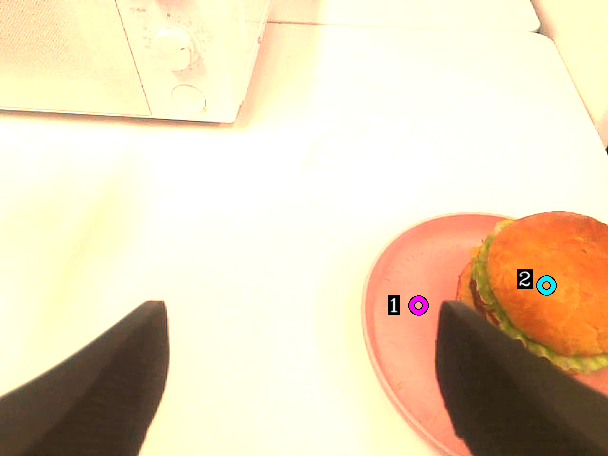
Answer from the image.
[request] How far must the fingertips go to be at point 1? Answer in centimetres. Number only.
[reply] 28.1
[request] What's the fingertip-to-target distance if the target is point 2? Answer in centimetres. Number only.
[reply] 27.5
